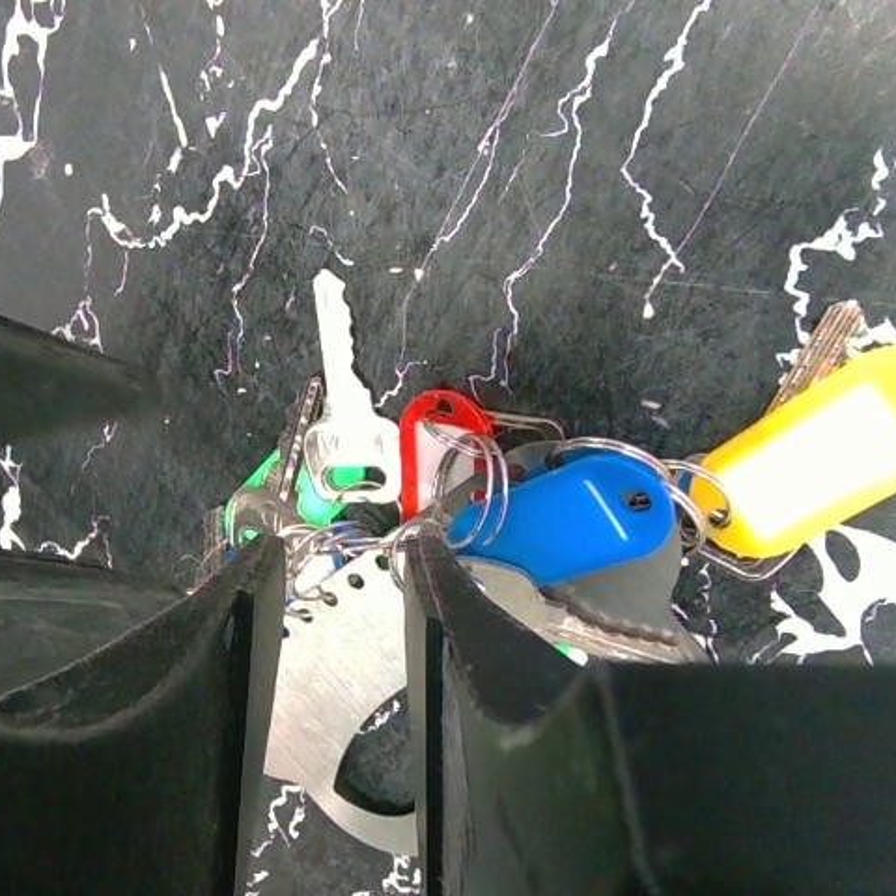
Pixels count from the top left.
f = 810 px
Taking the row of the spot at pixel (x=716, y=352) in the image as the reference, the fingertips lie below it.
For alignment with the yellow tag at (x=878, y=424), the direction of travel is right.
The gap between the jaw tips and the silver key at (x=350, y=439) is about 0.044 metres.
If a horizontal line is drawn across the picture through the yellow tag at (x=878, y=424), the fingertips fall below it.
